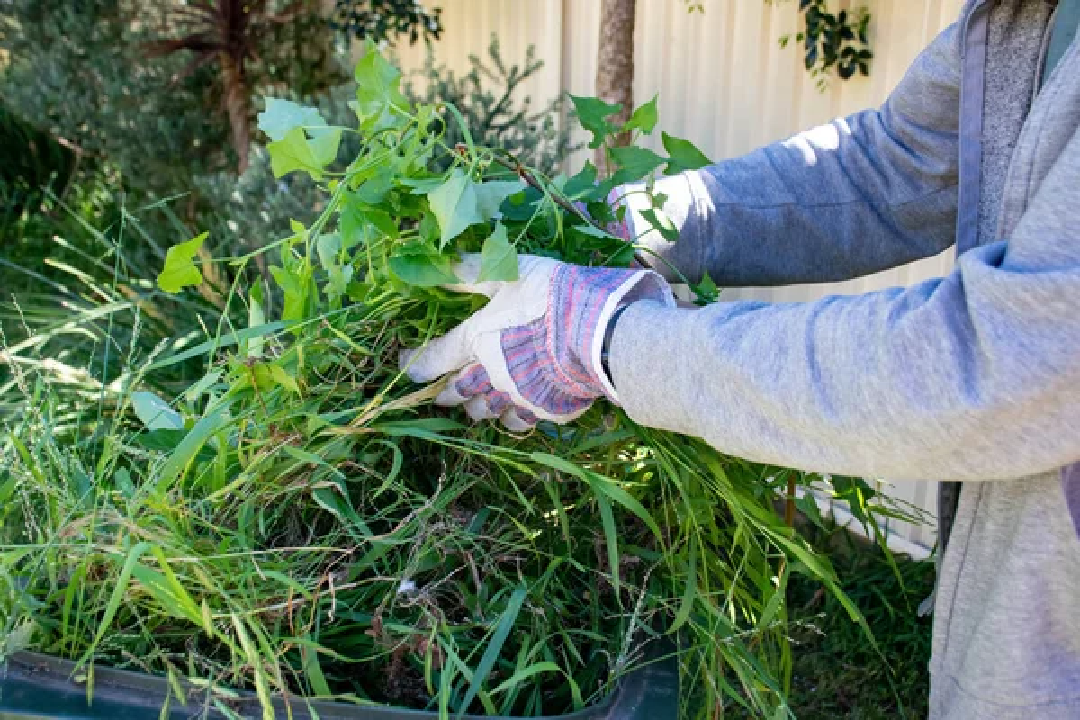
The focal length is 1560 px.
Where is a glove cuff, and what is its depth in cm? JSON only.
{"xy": [607, 314], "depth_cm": 125.3}
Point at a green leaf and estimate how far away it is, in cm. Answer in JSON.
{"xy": [494, 647], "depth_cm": 126.8}
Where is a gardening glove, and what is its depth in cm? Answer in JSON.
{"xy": [531, 341], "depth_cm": 129.1}
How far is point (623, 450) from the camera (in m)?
1.41
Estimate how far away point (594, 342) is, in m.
1.25
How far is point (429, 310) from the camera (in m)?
1.39
